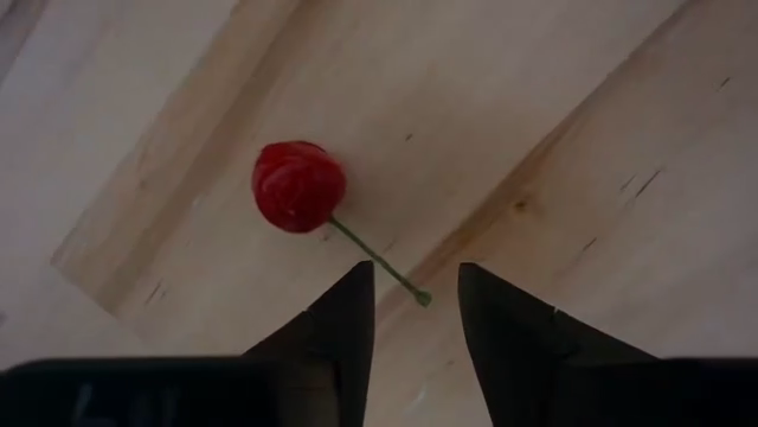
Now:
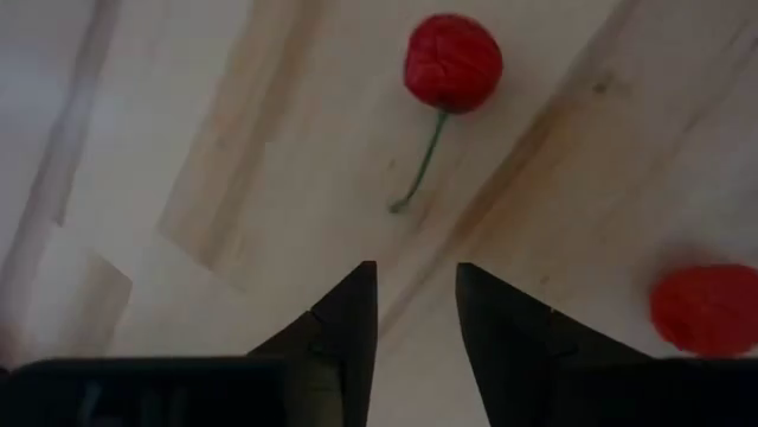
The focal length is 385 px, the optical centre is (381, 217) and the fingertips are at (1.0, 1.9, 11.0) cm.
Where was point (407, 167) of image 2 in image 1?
[341, 243]
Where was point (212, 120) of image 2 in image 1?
[137, 159]
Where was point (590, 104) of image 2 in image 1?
[512, 217]
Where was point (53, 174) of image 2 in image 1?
out of view
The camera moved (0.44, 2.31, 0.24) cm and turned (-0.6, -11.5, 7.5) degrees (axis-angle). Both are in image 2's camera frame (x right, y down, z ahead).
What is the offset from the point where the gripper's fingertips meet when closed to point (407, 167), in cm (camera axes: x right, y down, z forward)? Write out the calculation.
Match in image 1: (341, 243)
Lens distortion: small
With the camera's turn undone = (341, 243) rotated by (0.6, 11.5, -7.5) degrees = (422, 239)
Parallax in y = 239 - 167 = 72 px
Pixels from centre = 239 - 217 = 22 px
Depth = (focal length * move down - pixels from centre * move ahead) / parallax = (385 * 2.31 - 22 * 0.24) / 72 = (889.35 - 5.28) / 72 = 884.07 / 72 = 12.3 cm
Right of the camera = (x - centre x) * depth / focal length = (407 - 381) * 12.3 / 385 = 0.8 cm
Down from the camera = (y - centre y) * depth / focal length = (167 - 217) * 12.3 / 385 = -1.6 cm
From the fingertips = (right, down, depth) - fingertips = (0.8, -1.6, 12.3) - (1.0, 1.9, 11.0) = (-0.2, -3.5, 1.3) cm
Would closing now pinch that exact spot? no
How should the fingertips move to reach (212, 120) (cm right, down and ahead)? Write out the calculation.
Match in image 1: (137, 159)
Lens distortion: small
With the camera's turn undone = (137, 159) rotated by (0.6, 11.5, -7.5) degrees = (229, 185)
Parallax in y = 185 - 120 = 65 px
Pixels from centre = 185 - 217 = -32 px
Depth = (focal length * move down - pixels from centre * move ahead) / parallax = (385 * 2.31 - (-32) * 0.24) / 65 = (889.35 - (-7.68)) / 65 = 897.03 / 65 = 13.8 cm
Right of the camera = (x - centre x) * depth / focal length = (212 - 381) * 13.8 / 385 = -6.1 cm
Down from the camera = (y - centre y) * depth / focal length = (120 - 217) * 13.8 / 385 = -3.5 cm
From the fingertips = (right, down, depth) - fingertips = (-6.1, -3.5, 13.8) - (1.0, 1.9, 11.0) = (-7.1, -5.4, 2.8) cm
Would closing now pinch that exact spot? no
